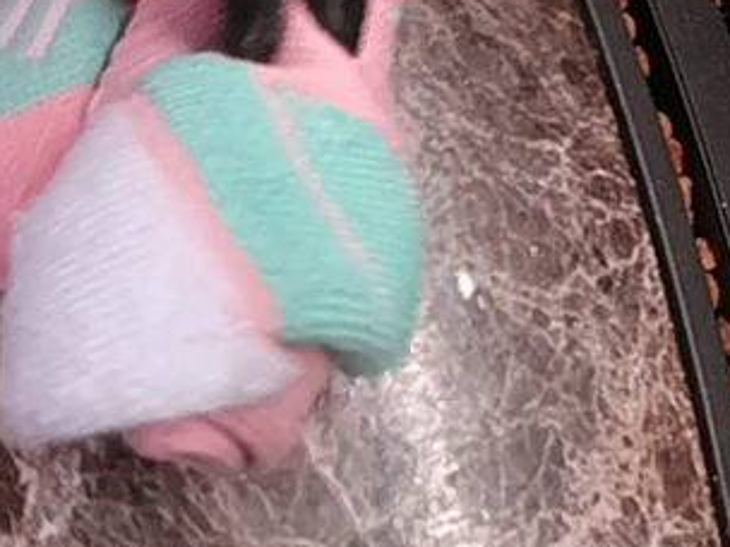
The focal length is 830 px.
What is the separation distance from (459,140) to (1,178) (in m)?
0.081

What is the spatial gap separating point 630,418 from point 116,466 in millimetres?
91

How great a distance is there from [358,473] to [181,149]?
0.215 ft

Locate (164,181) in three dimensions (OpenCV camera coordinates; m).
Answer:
(-0.021, -0.010, 0.086)

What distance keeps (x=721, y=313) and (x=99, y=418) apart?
0.134 meters

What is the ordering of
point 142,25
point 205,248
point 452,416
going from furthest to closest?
point 452,416
point 142,25
point 205,248

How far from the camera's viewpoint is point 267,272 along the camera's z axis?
3.29 inches

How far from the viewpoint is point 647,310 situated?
152 millimetres

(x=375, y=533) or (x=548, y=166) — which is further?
(x=548, y=166)

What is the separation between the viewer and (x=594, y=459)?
142 mm

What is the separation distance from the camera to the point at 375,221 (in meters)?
0.093

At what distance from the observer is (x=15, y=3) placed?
12.0 centimetres

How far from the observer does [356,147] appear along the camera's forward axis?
0.319 feet

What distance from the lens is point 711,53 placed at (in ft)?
0.567

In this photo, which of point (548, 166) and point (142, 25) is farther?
point (548, 166)

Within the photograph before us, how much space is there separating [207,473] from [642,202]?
0.098 metres

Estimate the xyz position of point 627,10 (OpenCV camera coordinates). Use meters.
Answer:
(0.060, -0.061, 0.177)

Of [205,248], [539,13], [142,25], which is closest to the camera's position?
[205,248]

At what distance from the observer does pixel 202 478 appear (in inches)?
4.92

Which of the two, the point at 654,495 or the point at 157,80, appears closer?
the point at 157,80

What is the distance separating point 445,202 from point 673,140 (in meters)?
0.060

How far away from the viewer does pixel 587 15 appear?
6.56 inches

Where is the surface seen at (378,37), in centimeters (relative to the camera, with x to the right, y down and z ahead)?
(0.2, -3.4, 11.6)
